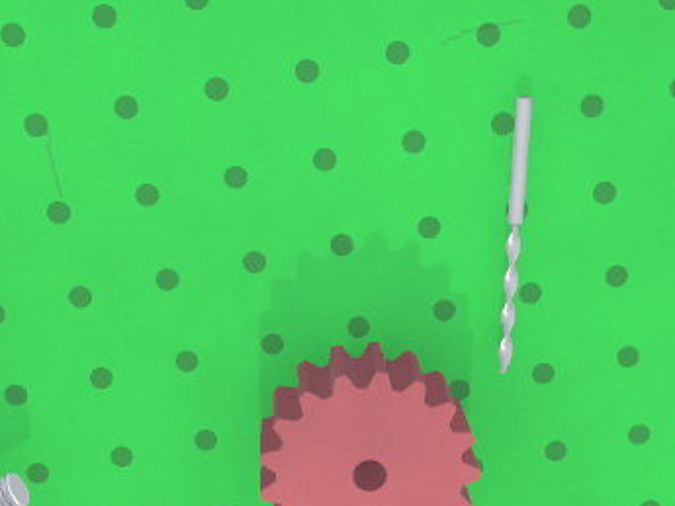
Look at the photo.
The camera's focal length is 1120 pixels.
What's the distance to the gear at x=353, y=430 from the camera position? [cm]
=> 22.9cm
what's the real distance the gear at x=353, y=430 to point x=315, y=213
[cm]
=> 4.5cm
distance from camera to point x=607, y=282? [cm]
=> 24.1cm
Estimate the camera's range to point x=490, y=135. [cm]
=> 23.1cm
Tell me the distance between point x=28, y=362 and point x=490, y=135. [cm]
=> 10.9cm
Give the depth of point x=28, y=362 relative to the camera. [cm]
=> 24.0cm
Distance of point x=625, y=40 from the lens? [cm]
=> 22.7cm
